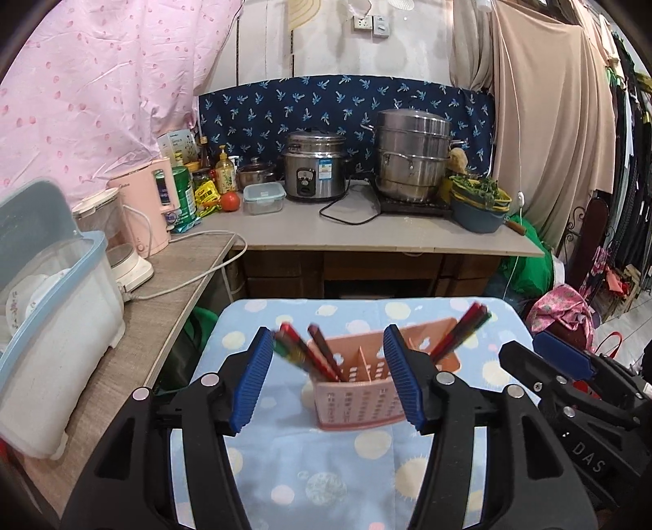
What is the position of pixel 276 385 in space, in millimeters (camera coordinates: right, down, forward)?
(-81, 194, 364)

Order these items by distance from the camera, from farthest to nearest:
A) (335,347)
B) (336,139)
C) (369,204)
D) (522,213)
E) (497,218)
(522,213) → (369,204) → (336,139) → (497,218) → (335,347)

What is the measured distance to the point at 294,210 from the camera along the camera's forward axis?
87.5cm

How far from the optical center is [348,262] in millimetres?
809

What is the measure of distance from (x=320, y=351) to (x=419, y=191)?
0.754 m

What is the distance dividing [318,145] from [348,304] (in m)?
0.592

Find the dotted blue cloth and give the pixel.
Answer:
(326,481)

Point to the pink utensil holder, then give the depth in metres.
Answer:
(359, 391), 0.233 metres

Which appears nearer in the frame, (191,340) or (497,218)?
(191,340)

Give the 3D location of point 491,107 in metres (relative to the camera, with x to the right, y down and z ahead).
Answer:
(0.802, -0.768, 0.844)

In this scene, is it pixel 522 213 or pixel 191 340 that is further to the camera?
pixel 522 213

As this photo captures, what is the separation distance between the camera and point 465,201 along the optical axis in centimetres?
72.4

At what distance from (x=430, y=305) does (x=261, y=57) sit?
129.2 cm

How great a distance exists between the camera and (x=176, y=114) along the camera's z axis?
807 mm

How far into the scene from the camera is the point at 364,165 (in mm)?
1146

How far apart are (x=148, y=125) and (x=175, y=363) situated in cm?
84.7

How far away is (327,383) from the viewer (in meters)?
0.222

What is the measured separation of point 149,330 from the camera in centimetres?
35.8

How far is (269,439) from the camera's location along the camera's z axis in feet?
0.926
